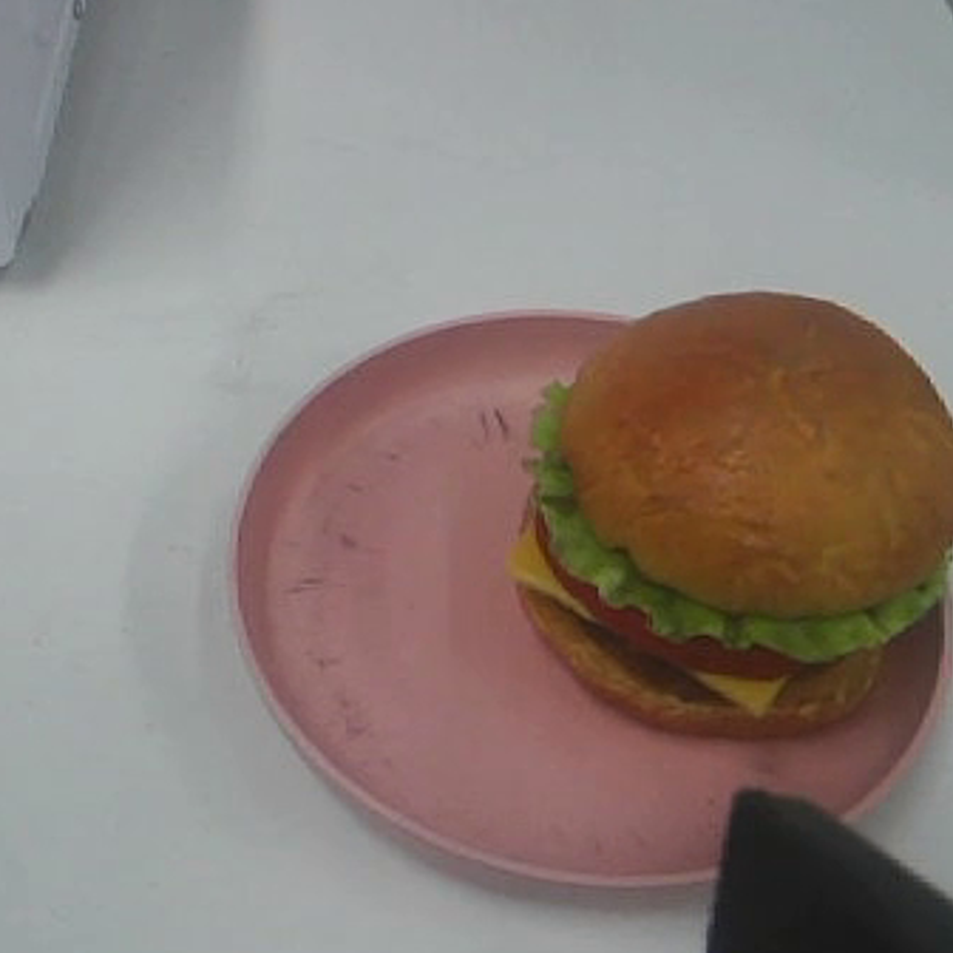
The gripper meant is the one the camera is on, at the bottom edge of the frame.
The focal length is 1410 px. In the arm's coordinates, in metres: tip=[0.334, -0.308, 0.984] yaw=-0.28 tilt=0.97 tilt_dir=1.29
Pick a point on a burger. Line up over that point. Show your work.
Burger: pixel (753, 517)
Spot straight below the gripper: below the picture
Error right in the picture ≈ 0.119 m
Error up in the picture ≈ 0.161 m
Picture right, in the arm's axes = (cos(yaw), sin(yaw)) = (cos(-0.28), sin(-0.28)) = (0.961, -0.276)
Picture up, in the arm's axes = (-sin(yaw), cos(yaw)) = (0.276, 0.961)
Move = error right * picture right + error up * picture up = 0.119 * (0.961, -0.276) + 0.161 * (0.276, 0.961) = (0.159, 0.122) m
Goal = tip + move = (0.334, -0.308) + (0.159, 0.122) = (0.493, -0.186) m
Length of the move = sqrt(0.159^2 + 0.122^2) = 0.200 m
Lined up before the move (within 0.02 m)? 0.200 >= 0.02, so no
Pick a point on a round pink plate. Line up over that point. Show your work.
Round pink plate: pixel (389, 588)
Spot straight below the gripper: below the picture
Error right in the picture ≈ 0.036 m
Error up in the picture ≈ 0.196 m
Picture right, in the arm's axes = (cos(yaw), sin(yaw)) = (cos(-0.28), sin(-0.28)) = (0.961, -0.276)
Picture up, in the arm's axes = (-sin(yaw), cos(yaw)) = (0.276, 0.961)
Move = error right * picture right + error up * picture up = 0.036 * (0.961, -0.276) + 0.196 * (0.276, 0.961) = (0.089, 0.178) m
Goal = tip + move = (0.334, -0.308) + (0.089, 0.178) = (0.423, -0.130) m
Length of the move = sqrt(0.089^2 + 0.178^2) = 0.199 m
Lined up before the move (within 0.02 m)? 0.199 >= 0.02, so no
